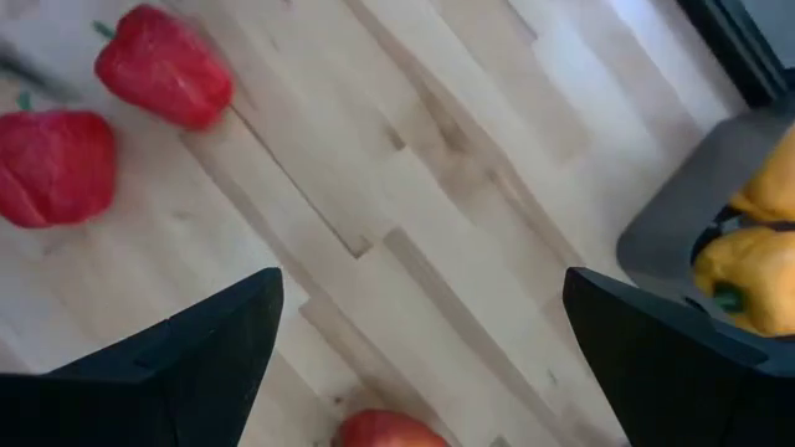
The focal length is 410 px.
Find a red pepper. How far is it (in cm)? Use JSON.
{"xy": [158, 67], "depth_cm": 24.2}
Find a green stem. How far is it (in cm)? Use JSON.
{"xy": [97, 24], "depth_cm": 28.9}
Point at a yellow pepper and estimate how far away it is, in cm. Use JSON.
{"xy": [743, 267], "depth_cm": 28.1}
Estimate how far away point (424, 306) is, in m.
0.319
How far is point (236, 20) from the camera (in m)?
0.304
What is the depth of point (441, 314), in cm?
32.0
